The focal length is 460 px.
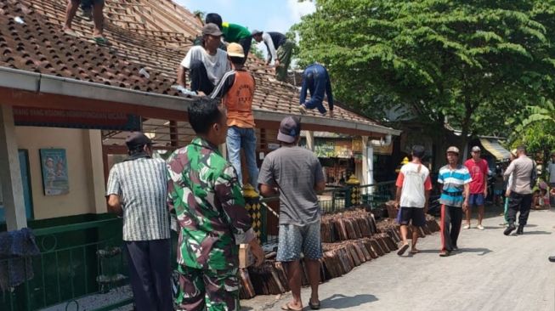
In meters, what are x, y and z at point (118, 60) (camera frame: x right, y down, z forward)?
(-2.01, -1.20, 5.86)

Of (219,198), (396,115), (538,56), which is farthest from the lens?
(396,115)

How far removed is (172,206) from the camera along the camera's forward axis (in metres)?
3.02

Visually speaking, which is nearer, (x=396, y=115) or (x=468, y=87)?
(x=468, y=87)

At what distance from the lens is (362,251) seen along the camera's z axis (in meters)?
7.21

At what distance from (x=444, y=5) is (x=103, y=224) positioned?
11841 millimetres

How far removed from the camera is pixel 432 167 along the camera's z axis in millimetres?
16875

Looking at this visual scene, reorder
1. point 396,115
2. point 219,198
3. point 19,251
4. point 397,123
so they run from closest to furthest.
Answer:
point 219,198
point 19,251
point 397,123
point 396,115

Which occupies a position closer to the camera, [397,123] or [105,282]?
[105,282]

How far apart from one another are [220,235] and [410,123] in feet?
48.0

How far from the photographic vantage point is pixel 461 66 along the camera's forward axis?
524 inches

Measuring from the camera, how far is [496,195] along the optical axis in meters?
16.1

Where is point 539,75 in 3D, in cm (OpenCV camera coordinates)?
(702, -215, 1245)

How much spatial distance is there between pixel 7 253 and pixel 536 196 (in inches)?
604

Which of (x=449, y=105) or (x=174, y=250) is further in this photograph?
(x=449, y=105)

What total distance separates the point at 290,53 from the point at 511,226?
590 cm

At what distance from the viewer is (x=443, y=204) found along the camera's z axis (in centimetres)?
730

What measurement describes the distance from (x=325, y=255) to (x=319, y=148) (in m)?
12.4

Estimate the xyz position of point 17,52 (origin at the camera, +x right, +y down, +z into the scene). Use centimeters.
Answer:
(-245, -97, 438)

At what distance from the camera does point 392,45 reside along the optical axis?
41.5 feet

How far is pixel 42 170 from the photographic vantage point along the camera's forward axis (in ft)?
19.9

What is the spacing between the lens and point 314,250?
4.70 m

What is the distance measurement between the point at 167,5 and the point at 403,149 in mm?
10220
